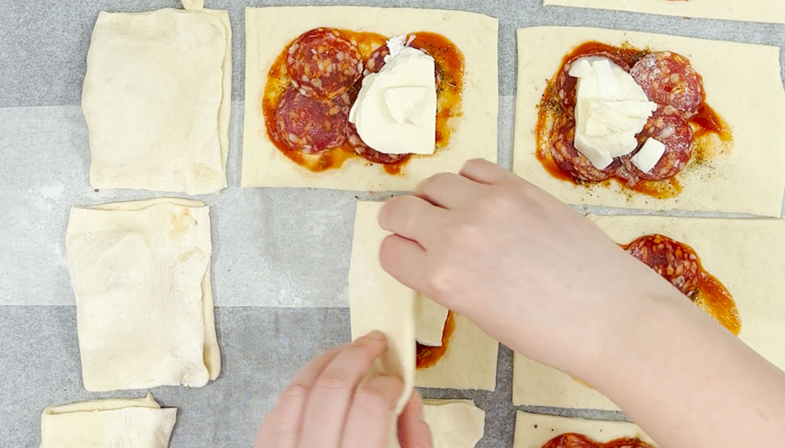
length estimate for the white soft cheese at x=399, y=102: 59 millimeters
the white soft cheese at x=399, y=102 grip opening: 39 millimeters
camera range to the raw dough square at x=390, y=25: 402 millimeters
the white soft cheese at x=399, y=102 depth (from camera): 378 millimeters
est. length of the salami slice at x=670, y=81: 40 millimeters
